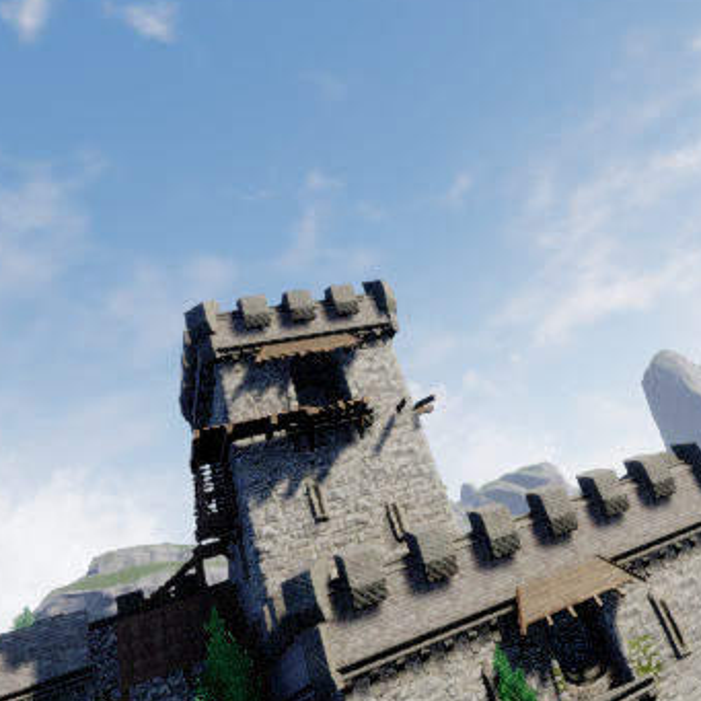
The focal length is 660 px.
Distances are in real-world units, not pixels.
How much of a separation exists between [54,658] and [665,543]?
2881cm

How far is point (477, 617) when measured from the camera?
26.5 meters

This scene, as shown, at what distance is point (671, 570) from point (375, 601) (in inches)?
549

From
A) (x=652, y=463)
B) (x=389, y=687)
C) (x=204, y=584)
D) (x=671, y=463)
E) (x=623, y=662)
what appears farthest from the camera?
(x=204, y=584)

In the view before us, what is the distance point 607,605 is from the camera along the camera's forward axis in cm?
2800

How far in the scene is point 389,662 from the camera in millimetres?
25218

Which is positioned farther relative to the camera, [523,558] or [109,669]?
[109,669]

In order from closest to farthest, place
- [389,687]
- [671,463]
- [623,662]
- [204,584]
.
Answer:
[389,687] < [623,662] < [671,463] < [204,584]

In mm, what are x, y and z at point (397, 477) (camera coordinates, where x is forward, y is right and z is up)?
(34764, 2698, -6442)

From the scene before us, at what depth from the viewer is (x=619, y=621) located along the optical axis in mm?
27775

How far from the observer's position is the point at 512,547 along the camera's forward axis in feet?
90.7

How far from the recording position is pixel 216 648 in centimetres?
3227

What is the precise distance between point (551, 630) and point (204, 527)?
17.4m

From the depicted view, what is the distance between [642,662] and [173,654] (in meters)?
22.5

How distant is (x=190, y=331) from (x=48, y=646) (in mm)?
15735

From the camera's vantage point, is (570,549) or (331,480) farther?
(331,480)

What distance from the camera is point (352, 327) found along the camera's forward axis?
37989 millimetres

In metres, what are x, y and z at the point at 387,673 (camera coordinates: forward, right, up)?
(25.31, 1.59, -11.45)

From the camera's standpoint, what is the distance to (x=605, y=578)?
2754 cm

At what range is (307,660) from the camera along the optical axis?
2493 cm

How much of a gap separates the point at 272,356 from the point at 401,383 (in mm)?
7337

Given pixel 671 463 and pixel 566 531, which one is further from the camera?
pixel 671 463

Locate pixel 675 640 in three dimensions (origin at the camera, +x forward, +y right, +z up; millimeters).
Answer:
(27684, 13811, -12171)
